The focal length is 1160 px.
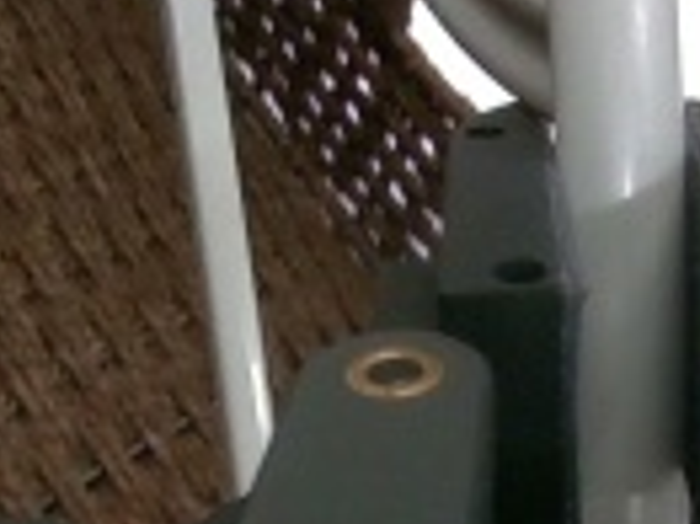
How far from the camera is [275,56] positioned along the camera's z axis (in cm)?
34.8

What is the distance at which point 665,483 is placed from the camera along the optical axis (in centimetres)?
9.8

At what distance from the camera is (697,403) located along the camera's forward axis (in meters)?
0.094

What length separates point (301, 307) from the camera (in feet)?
1.075

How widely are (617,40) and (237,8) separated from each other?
27.0 centimetres

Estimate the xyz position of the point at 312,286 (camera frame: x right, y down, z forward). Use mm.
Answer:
(-9, 7, 333)

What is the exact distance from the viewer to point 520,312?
0.277 feet

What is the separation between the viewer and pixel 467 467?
0.224ft

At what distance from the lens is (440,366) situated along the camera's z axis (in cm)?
7.9

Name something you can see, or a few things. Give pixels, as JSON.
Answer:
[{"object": "hanger", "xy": [606, 72]}]

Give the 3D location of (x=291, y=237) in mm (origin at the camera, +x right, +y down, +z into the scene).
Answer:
(-15, -7, 339)

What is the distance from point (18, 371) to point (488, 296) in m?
0.233

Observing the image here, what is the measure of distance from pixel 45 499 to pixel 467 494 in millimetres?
233

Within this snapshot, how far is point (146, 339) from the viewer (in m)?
0.311
